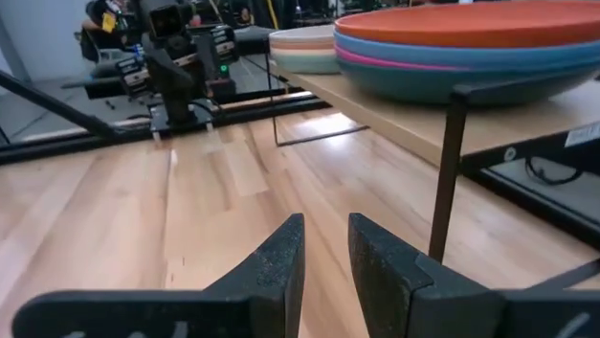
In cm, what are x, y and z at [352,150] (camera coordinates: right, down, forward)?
(8.9, -3.1, 52.0)

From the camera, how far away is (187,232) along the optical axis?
0.359 m

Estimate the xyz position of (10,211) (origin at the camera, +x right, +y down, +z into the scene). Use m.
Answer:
(-0.407, 0.059, 0.431)

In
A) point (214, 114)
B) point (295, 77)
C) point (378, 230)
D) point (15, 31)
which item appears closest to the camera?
point (378, 230)

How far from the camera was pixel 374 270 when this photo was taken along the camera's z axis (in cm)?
8.1

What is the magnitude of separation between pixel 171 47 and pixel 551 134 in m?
0.473

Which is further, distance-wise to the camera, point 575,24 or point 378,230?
point 575,24

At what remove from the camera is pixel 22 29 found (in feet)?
12.094

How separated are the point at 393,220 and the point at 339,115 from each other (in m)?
0.385

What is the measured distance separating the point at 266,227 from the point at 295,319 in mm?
280

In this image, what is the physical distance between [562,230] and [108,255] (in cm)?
47.8

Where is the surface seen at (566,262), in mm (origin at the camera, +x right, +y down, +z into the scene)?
(241, 85, 274)

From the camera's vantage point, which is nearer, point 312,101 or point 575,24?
point 575,24

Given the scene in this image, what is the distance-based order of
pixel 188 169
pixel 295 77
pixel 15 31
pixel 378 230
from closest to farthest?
pixel 378 230, pixel 295 77, pixel 188 169, pixel 15 31

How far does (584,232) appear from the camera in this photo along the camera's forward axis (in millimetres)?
294

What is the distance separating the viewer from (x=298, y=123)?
0.659m

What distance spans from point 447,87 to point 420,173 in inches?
10.20

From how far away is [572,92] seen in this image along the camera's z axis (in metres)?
0.232

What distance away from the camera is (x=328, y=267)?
294 millimetres

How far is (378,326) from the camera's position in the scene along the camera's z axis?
8.0cm

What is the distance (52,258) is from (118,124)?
388 millimetres

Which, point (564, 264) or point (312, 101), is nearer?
point (564, 264)

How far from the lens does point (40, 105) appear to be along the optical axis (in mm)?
576
